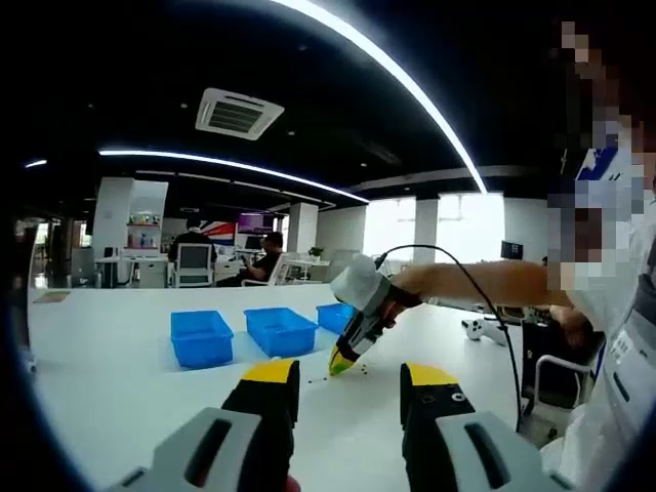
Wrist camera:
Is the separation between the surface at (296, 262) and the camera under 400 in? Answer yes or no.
Yes

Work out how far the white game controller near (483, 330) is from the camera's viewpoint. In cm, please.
Close to 49.1 cm.

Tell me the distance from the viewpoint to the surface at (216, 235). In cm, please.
Somewhere near 481.1 cm.

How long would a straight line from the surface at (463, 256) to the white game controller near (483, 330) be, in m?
They're about 4.225 m apart.

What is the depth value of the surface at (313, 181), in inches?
I'd say 169.1 in.

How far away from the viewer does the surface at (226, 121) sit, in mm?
1836 mm.

